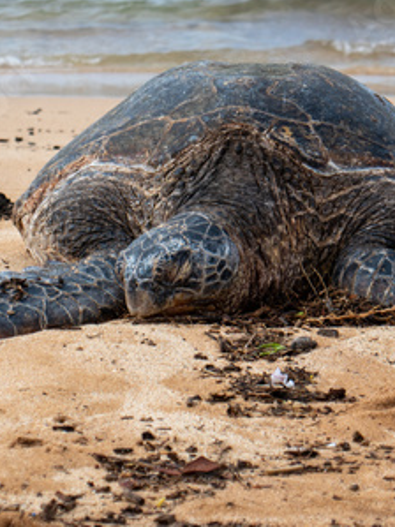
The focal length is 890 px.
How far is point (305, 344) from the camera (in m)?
3.876
